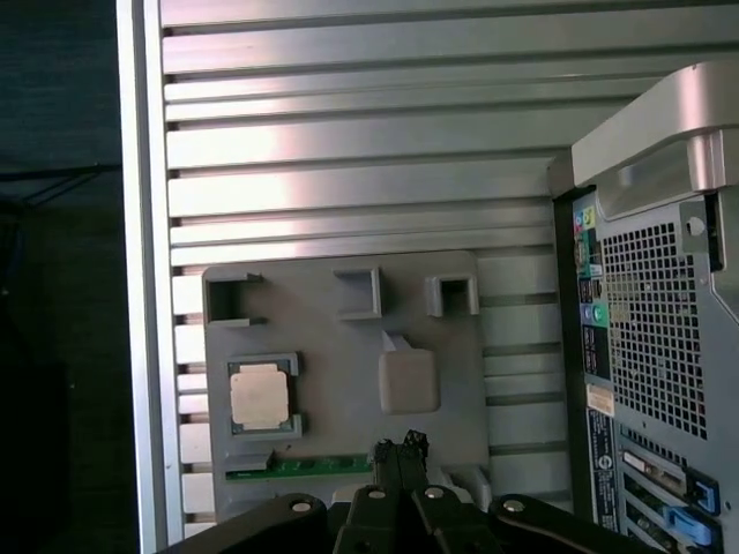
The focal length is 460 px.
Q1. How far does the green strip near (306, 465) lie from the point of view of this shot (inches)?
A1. about 13.7 in

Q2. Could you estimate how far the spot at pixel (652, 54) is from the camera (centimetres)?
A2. about 37.1 cm

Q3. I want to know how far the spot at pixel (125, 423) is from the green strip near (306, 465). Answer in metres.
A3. about 1.062 m

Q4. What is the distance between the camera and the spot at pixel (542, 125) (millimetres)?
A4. about 371 mm

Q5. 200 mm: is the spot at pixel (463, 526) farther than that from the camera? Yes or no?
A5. no

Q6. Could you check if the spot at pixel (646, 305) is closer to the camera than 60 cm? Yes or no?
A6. yes

